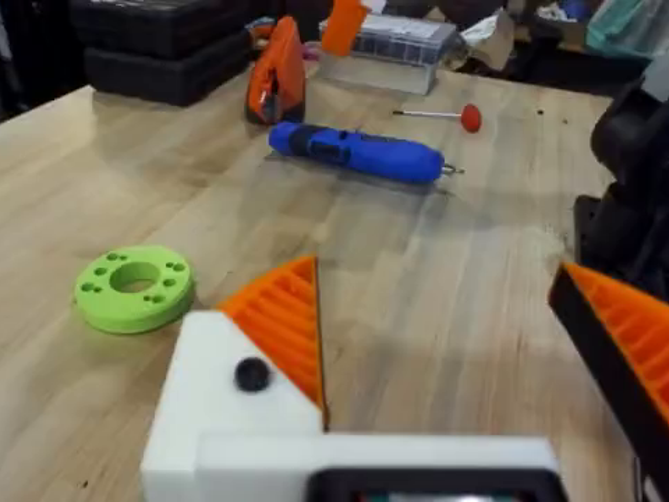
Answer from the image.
Relative to the camera, the spot at (29, 311) sits at a depth of 38.4 centimetres.
Relative to the camera, the spot at (492, 48) sits at a depth of 114.5 centimetres.
Relative to the camera, the spot at (591, 304) sits at a depth of 17.4 centimetres.
